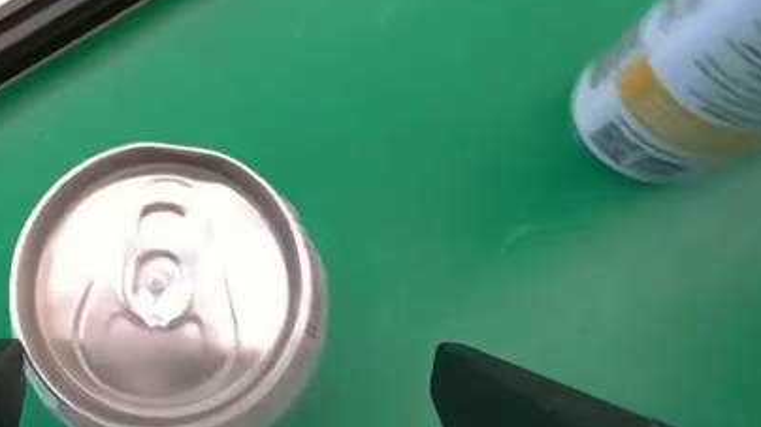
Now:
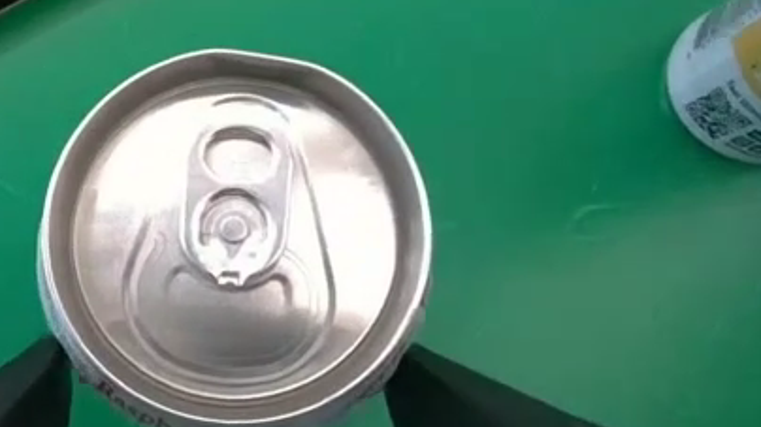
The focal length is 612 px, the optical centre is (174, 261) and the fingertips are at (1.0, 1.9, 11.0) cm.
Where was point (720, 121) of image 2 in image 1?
[619, 148]
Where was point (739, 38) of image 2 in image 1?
[620, 79]
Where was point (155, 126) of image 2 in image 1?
[98, 204]
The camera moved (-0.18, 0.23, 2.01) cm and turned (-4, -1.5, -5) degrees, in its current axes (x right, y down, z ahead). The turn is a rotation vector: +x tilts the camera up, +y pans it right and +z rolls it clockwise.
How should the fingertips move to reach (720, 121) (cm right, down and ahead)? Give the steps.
In image 1: (619, 148)
Lens distortion: small
Corrected for the turn = (619, 148) rotated by (4, 1.5, 5) degrees = (661, 142)
Parallax in x = 661 − 720 = -59 px
Pixels from centre = 661 − 174 = 487 px
Depth = (focal length × move right − pixels from centre × move ahead) / parallax = (612 × (-0.18) − 487 × 2.01) / (-59) = (-110.16 − 978.87) / (-59) = -1089.03 / (-59) = 18.5 cm
Right of the camera ≈ 16.7 cm
Down from the camera ≈ -4.3 cm
From the fingertips = (right, down, depth) − fingertips = (16.7, -4.3, 18.5) − (1.0, 1.9, 11.0) = (15.7, -6.2, 7.5) cm
Would the fingertips close on that exact spot? no
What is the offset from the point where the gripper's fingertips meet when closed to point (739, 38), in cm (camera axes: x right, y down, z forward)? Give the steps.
In image 1: (620, 79)
Lens distortion: small
Corrected for the turn = (620, 79) rotated by (4, 1.5, 5) degrees = (672, 70)
Parallax in x = 672 − 739 = -67 px
Pixels from centre = 672 − 174 = 498 px
Depth = (focal length × move right − pixels from centre × move ahead) / parallax = (612 × (-0.18) − 498 × 2.01) / (-67) = (-110.16 − 1000.98) / (-67) = -1111.14 / (-67) = 16.6 cm
Right of the camera ≈ 15.5 cm
Down from the camera ≈ -6.1 cm
From the fingertips = (right, down, depth) − fingertips = (15.5, -6.1, 16.6) − (1.0, 1.9, 11.0) = (14.5, -8.0, 5.6) cm
Would the fingertips close on that exact spot? no
